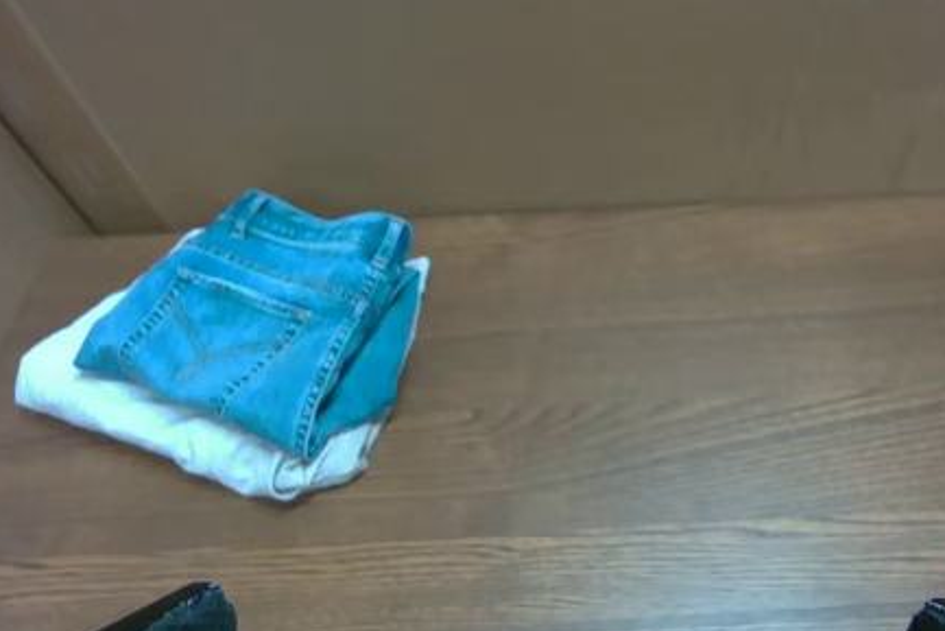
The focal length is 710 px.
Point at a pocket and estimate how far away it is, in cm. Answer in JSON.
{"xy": [214, 330], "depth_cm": 60.5}
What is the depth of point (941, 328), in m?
0.682
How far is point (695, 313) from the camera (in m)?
0.699
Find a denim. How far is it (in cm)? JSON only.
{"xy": [258, 328], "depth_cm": 60.5}
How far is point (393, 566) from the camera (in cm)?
55.9
